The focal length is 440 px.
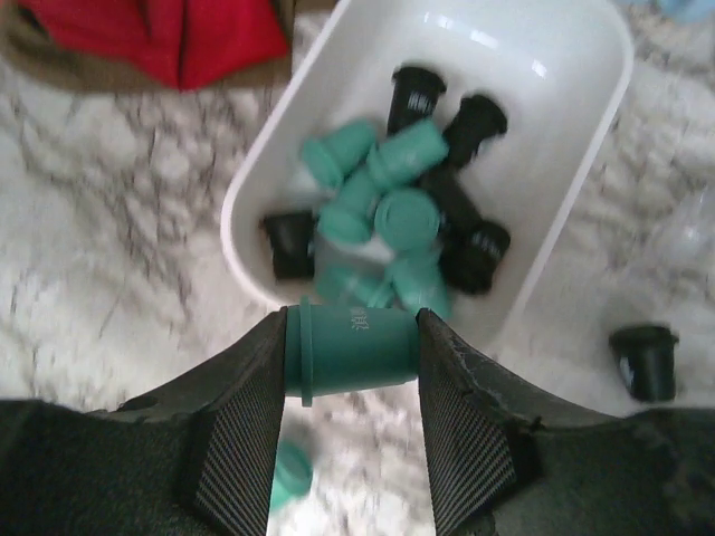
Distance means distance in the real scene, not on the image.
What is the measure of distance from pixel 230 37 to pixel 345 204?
14.2 cm

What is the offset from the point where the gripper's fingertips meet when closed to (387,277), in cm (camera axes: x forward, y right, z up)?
(10.9, 2.2, 1.4)

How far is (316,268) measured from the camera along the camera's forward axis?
28.1 centimetres

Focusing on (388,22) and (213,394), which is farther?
(388,22)

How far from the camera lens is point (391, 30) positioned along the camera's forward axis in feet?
0.991

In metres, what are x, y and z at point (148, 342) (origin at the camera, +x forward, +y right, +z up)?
(0.280, -0.136, -0.046)

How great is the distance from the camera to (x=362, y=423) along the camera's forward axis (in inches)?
10.81

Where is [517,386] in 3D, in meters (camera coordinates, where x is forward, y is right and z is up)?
(0.085, 0.031, -0.023)

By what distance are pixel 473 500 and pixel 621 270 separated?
0.266 m

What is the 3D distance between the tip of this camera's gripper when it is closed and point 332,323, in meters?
0.009

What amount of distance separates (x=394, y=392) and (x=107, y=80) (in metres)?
0.287

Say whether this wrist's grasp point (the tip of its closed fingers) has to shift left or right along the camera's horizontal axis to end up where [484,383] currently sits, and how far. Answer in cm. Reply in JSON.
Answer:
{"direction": "right", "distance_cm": 3.0}

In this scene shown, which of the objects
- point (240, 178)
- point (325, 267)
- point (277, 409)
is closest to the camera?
point (277, 409)

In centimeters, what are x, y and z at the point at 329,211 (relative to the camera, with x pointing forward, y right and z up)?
(26.3, -1.8, 3.5)

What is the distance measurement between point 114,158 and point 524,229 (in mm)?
274

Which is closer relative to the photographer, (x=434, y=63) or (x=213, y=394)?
(x=213, y=394)

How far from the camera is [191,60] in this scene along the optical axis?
29.3 centimetres

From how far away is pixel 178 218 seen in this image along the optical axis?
0.958 feet

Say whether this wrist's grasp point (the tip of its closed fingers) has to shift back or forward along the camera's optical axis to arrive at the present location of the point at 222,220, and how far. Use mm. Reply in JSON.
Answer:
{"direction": "forward", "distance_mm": 77}

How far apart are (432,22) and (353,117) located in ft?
0.290

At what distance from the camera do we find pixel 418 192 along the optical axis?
0.825 ft

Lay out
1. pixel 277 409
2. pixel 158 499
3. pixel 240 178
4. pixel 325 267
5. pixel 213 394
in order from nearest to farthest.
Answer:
pixel 158 499
pixel 213 394
pixel 277 409
pixel 240 178
pixel 325 267

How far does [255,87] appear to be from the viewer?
0.304 metres

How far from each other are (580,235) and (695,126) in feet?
0.386

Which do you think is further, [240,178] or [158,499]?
[240,178]

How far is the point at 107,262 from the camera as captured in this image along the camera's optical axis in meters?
0.287

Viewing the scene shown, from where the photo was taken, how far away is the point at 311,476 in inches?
10.05
